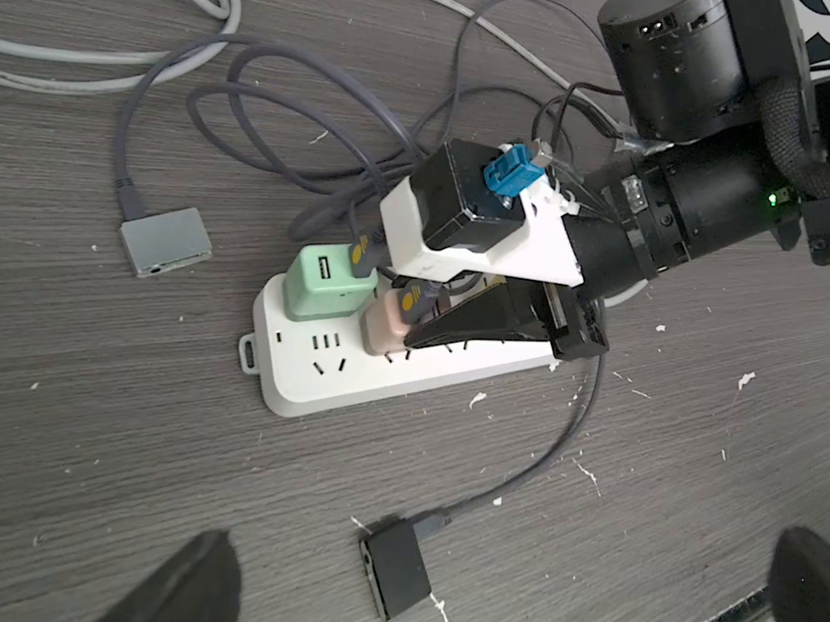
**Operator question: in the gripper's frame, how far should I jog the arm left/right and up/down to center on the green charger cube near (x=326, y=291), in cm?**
Move 8.9 cm to the left and 6.4 cm down.

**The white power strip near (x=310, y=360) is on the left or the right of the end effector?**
Looks like left.

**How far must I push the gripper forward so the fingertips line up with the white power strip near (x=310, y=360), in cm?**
19.3 cm forward.

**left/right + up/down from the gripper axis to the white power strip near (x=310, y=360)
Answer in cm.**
In the gripper frame, pointing the fingers straight at the white power strip near (x=310, y=360) calls for a shift of 10.4 cm to the left and 10.6 cm down.

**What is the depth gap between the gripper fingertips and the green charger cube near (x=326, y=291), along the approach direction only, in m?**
0.194 m forward.

